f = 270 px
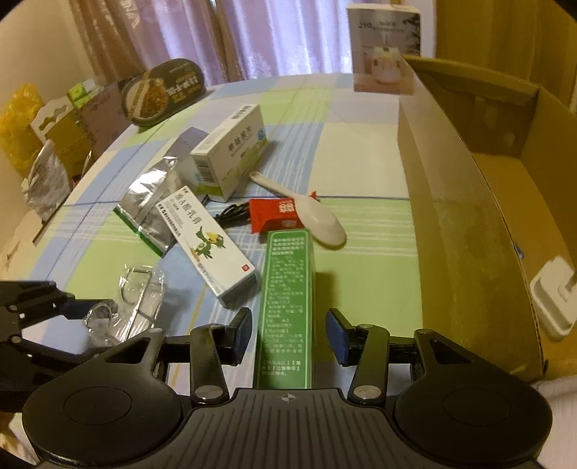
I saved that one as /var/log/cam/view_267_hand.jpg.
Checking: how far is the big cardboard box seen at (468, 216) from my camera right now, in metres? 0.107m
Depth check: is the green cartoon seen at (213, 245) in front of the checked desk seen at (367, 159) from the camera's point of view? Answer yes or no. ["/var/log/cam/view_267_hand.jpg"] yes
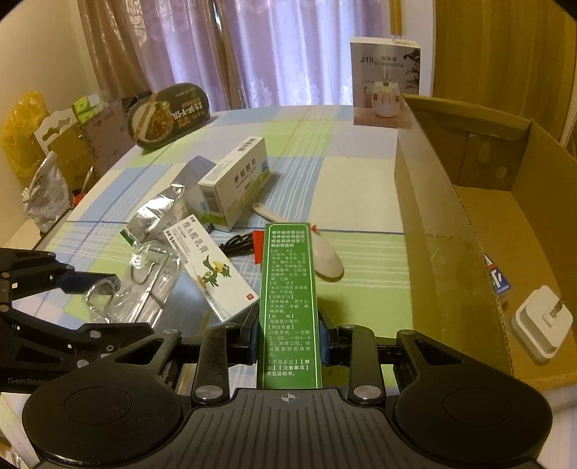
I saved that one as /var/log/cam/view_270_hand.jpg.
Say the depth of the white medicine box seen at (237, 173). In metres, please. 0.308m
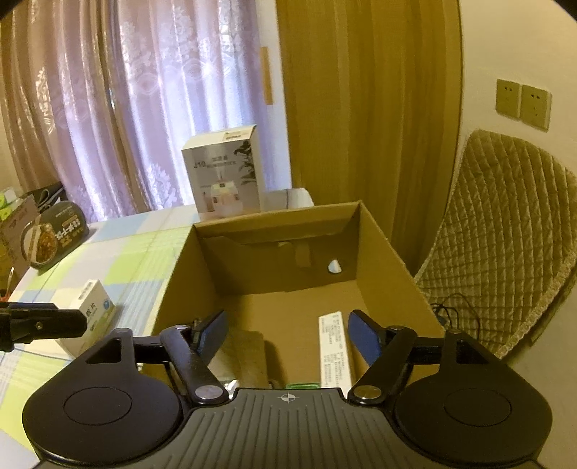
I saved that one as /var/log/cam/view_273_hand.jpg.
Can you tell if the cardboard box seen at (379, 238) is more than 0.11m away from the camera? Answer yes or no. yes
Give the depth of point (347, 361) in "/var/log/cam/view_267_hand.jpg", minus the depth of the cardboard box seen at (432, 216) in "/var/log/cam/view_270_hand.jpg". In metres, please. -0.078m
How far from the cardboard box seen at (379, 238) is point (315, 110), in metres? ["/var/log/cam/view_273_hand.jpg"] 0.429m
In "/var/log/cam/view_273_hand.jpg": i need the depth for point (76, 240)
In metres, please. 0.553m
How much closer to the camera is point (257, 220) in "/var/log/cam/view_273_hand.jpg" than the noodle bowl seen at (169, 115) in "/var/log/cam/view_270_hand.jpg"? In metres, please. 0.205m
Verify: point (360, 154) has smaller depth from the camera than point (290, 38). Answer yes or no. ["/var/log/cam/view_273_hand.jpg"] no
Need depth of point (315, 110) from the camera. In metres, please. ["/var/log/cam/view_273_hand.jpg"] 0.565m
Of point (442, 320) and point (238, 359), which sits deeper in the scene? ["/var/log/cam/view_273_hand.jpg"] point (442, 320)
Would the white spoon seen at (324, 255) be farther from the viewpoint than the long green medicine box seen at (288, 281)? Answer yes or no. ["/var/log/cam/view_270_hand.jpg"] yes
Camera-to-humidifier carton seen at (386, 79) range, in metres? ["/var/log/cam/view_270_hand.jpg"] 0.408m
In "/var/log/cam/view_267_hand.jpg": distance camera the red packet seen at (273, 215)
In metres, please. 0.257m
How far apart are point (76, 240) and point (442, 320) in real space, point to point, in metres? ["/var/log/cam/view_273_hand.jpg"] 0.981m
